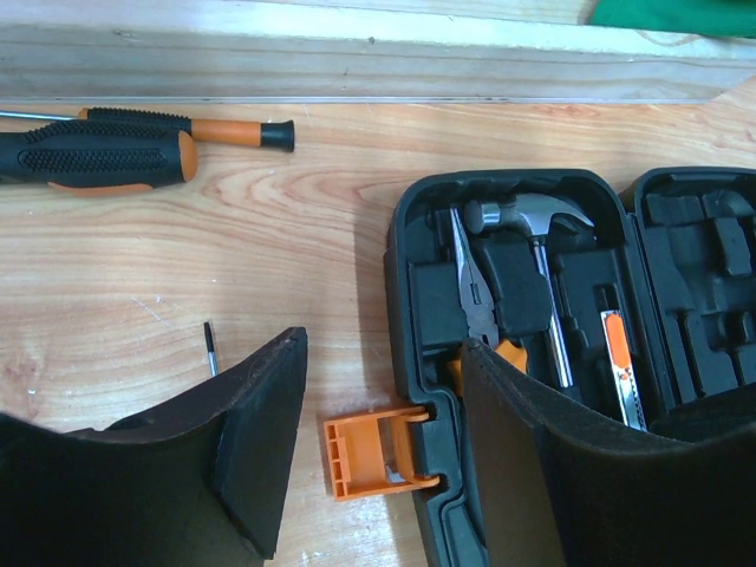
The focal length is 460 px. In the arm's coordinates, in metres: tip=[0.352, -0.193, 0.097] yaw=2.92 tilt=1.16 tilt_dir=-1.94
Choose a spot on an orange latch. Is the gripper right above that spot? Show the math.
Orange latch: at (363, 471)
Spot straight below the gripper: (331, 366)
Gap right in the picture: about 0.017 m
Gap up in the picture: about -0.048 m
Picture right, in the arm's axes = (cos(yaw), sin(yaw)) = (cos(2.92), sin(2.92)) = (-0.976, 0.220)
Picture up, in the arm's axes = (-sin(yaw), cos(yaw)) = (-0.220, -0.976)
Move = gap right * picture right + gap up * picture up = 0.017 * (-0.976, 0.220) + (-0.048) * (-0.220, -0.976) = (-0.006, 0.051) m
Goal = tip + move = (0.352, -0.193) + (-0.006, 0.051) = (0.346, -0.142) m
Distance to move = sqrt((-0.006)^2 + 0.051^2) = 0.051 m
Lined up (within 0.02 m)? 0.051 >= 0.02, so no
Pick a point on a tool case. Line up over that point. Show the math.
Tool case: at (665, 259)
Spot straight below the gripper: (331, 366)
Gap right in the picture: about 0.205 m
Gap up in the picture: about 0.075 m
Picture right, in the arm's axes = (cos(yaw), sin(yaw)) = (cos(2.92), sin(2.92)) = (-0.976, 0.220)
Picture up, in the arm's axes = (-sin(yaw), cos(yaw)) = (-0.220, -0.976)
Move = gap right * picture right + gap up * picture up = 0.205 * (-0.976, 0.220) + 0.075 * (-0.220, -0.976) = (-0.217, -0.028) m
Goal = tip + move = (0.352, -0.193) + (-0.217, -0.028) = (0.135, -0.221) m
Distance to move = sqrt((-0.217)^2 + (-0.028)^2) = 0.219 m
Lined up before moving (within 0.02 m)? 0.219 >= 0.02, so no
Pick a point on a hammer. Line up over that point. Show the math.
Hammer: at (528, 213)
Spot straight below the gripper: (331, 366)
Gap right in the picture: about 0.096 m
Gap up in the picture: about 0.083 m
Picture right, in the arm's axes = (cos(yaw), sin(yaw)) = (cos(2.92), sin(2.92)) = (-0.976, 0.220)
Picture up, in the arm's axes = (-sin(yaw), cos(yaw)) = (-0.220, -0.976)
Move = gap right * picture right + gap up * picture up = 0.096 * (-0.976, 0.220) + 0.083 * (-0.220, -0.976) = (-0.112, -0.060) m
Goal = tip + move = (0.352, -0.193) + (-0.112, -0.060) = (0.240, -0.253) m
Distance to move = sqrt((-0.112)^2 + (-0.060)^2) = 0.127 m
Lined up before moving (within 0.02 m)? 0.127 >= 0.02, so no
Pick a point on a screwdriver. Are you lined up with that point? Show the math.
Screwdriver: at (88, 158)
Spot straight below the gripper: (331, 366)
Gap right in the picture: about -0.110 m
Gap up in the picture: about 0.074 m
Picture right, in the arm's axes = (cos(yaw), sin(yaw)) = (cos(2.92), sin(2.92)) = (-0.976, 0.220)
Picture up, in the arm's axes = (-sin(yaw), cos(yaw)) = (-0.220, -0.976)
Move = gap right * picture right + gap up * picture up = -0.110 * (-0.976, 0.220) + 0.074 * (-0.220, -0.976) = (0.091, -0.096) m
Goal = tip + move = (0.352, -0.193) + (0.091, -0.096) = (0.443, -0.289) m
Distance to move = sqrt(0.091^2 + (-0.096)^2) = 0.132 m
Lined up (within 0.02 m)? 0.132 >= 0.02, so no
